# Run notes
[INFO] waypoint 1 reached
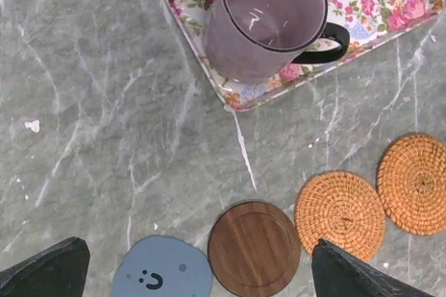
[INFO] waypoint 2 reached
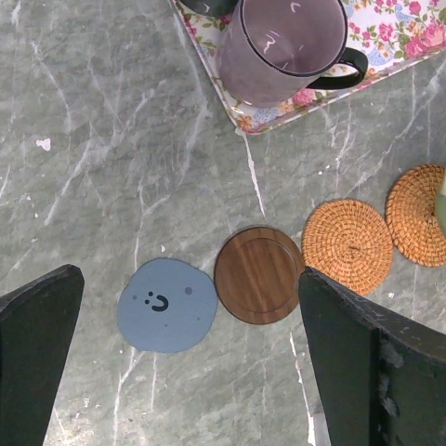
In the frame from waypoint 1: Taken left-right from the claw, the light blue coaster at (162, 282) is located 4cm to the left.
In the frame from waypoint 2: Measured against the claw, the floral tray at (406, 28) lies right.
